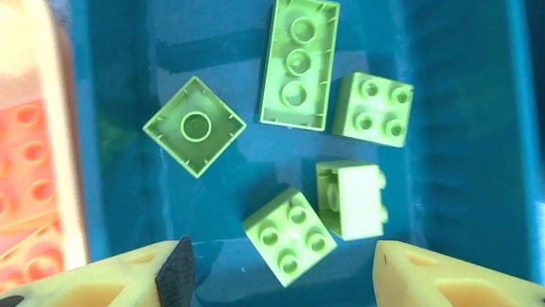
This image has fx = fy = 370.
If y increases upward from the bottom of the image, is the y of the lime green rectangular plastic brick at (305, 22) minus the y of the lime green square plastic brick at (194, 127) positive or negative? positive
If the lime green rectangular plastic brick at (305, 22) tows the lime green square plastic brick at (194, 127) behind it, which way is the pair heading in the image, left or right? right
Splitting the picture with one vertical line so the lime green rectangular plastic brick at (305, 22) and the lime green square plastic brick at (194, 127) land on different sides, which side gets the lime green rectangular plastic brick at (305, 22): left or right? right
